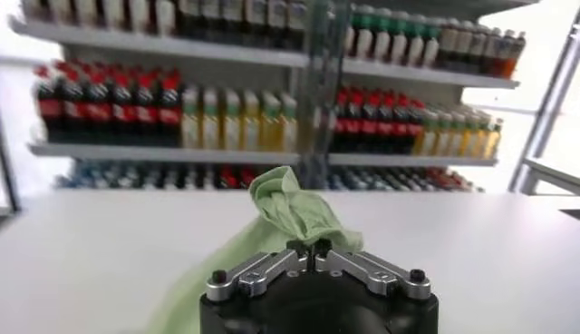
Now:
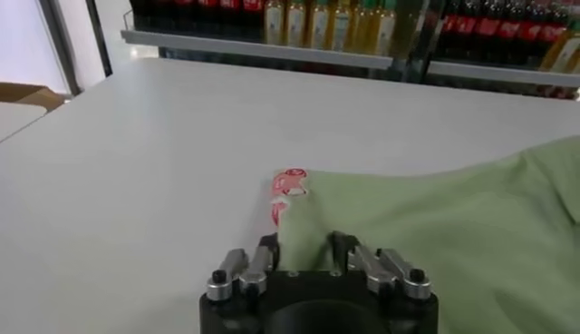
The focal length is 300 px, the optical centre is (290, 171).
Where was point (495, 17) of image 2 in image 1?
[372, 119]
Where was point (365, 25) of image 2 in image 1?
[273, 130]
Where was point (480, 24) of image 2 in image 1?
[363, 124]
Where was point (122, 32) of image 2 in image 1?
[32, 147]
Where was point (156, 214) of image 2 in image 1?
out of view
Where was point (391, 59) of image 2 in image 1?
[299, 156]
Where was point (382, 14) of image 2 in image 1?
[286, 121]
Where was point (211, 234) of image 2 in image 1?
out of view
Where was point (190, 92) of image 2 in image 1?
[101, 227]
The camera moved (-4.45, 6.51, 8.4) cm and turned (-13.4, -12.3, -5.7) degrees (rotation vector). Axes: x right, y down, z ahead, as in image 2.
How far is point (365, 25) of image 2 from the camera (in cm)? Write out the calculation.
Match in image 1: (273, 130)
Lens distortion: small
With the camera's turn undone = (273, 130) rotated by (13.4, 12.3, 5.7) degrees = (347, 55)
Parallax in y = 55 - 25 = 30 px
Pixels from centre = 55 - 171 = -116 px
Depth = (focal length × move down - pixels from centre × move ahead) / parallax = (300 × 6.51 - (-116) × 8.4) / 30 = (1953 - (-974.4)) / 30 = 2927.4 / 30 = 97.6 cm
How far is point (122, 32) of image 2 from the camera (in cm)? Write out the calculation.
Match in image 1: (32, 147)
Lens distortion: small
With the camera's turn undone = (32, 147) rotated by (13.4, 12.3, 5.7) degrees = (124, 62)
Parallax in y = 62 - 32 = 30 px
Pixels from centre = 62 - 171 = -109 px
Depth = (focal length × move down - pixels from centre × move ahead) / parallax = (300 × 6.51 - (-109) × 8.4) / 30 = (1953 - (-915.6)) / 30 = 2868.6 / 30 = 95.6 cm
